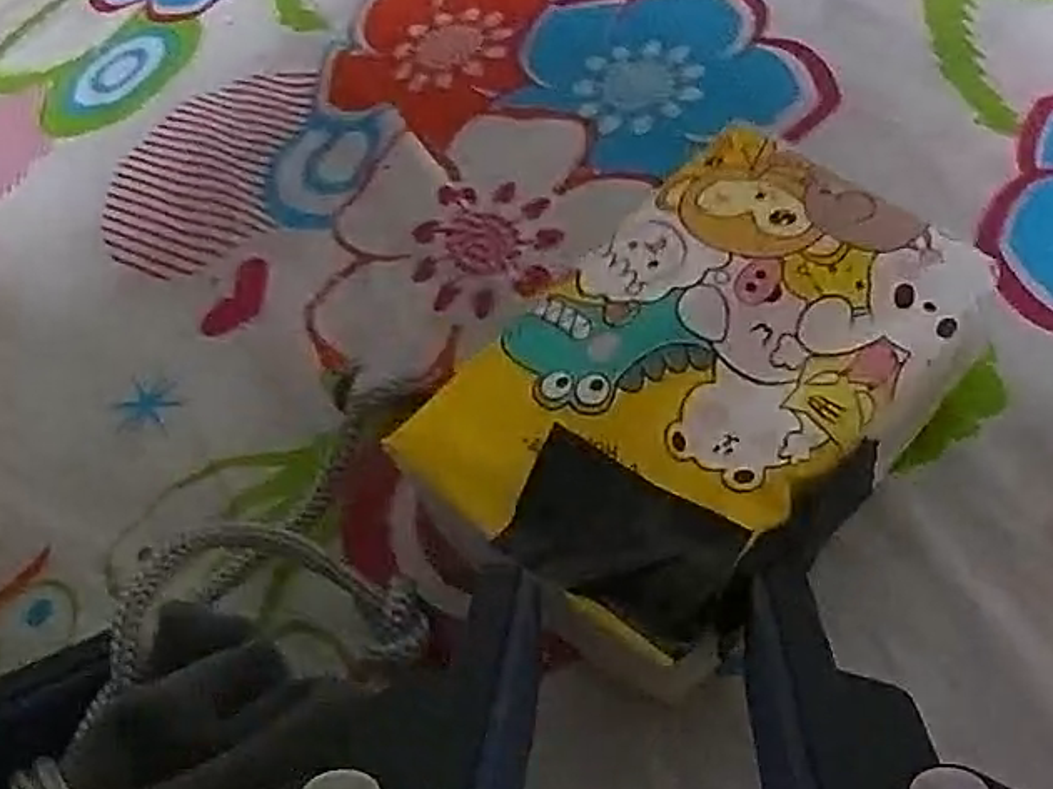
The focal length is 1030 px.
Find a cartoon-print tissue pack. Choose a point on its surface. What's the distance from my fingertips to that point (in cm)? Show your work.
Where the fingertips would meet: at (644, 624), depth ≈ 12.9 cm
Cartoon-print tissue pack: at (771, 322), depth ≈ 13.3 cm
Forward = object depth - fingertip depth = 13.3 - 12.9 = 0.4 cm
Right of the fingertips ≈ 1.6 cm
Down from the fingertips ≈ -3.9 cm
Total distance = √(forward² + right² + down²) = √(0.4² + 1.6² + (-3.9)²) = 4.2 cm
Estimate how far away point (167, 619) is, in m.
0.125
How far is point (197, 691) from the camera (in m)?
0.113
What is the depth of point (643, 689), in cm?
12.7
